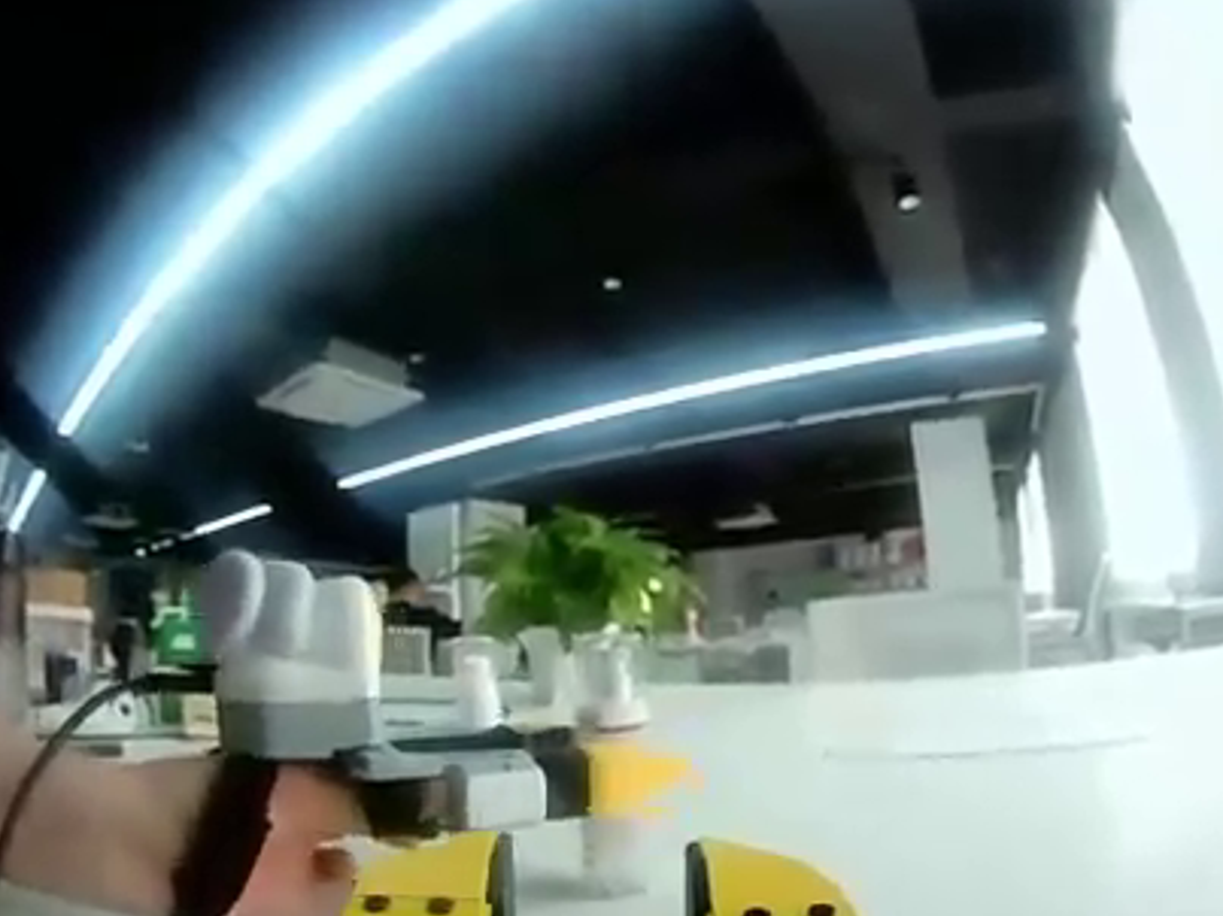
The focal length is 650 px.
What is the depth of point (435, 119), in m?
2.101
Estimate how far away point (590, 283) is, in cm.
323.9
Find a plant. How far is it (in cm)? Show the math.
Position in the image: (578, 574)
Endpoints: (478, 576), (681, 565)
Size in pixels = √((681 − 478)² + (576 − 565)²) = 203 px
Actual size ≈ 32.0 cm
Distance = focal length × actual size ÷ size in pixels = 650 × 32.0 ÷ 203 = 102.5 cm
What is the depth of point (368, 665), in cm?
21.7
